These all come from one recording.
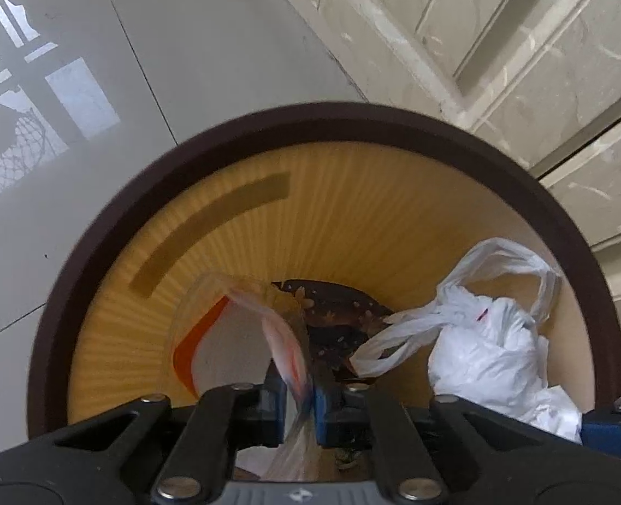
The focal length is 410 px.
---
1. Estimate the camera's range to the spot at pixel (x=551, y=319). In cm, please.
17.8 centimetres
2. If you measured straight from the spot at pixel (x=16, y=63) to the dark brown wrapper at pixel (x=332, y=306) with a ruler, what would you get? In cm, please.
57.6 centimetres
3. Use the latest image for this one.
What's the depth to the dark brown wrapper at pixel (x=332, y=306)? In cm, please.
32.5 centimetres
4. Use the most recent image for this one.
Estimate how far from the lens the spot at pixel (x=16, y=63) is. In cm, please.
44.5 centimetres
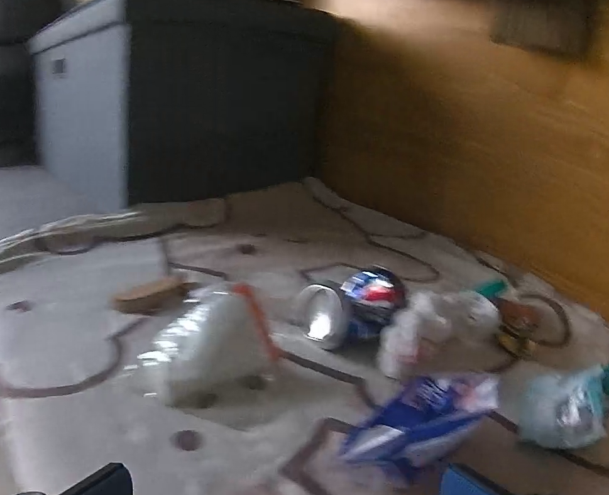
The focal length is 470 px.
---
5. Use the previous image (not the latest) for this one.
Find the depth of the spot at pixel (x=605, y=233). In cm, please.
22.3 centimetres
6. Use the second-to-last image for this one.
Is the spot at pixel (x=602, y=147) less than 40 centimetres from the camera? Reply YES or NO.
YES
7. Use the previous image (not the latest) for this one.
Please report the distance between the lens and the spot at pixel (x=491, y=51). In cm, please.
24.5 centimetres
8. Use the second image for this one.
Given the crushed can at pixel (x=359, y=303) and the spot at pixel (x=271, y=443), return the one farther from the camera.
the crushed can at pixel (x=359, y=303)
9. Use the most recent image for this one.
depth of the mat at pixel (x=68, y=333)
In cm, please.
38.8 centimetres
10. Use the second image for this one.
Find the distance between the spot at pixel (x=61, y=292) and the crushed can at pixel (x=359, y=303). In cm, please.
31.0 centimetres
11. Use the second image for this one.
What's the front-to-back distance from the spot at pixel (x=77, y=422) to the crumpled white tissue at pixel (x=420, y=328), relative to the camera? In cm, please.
9.1 centimetres
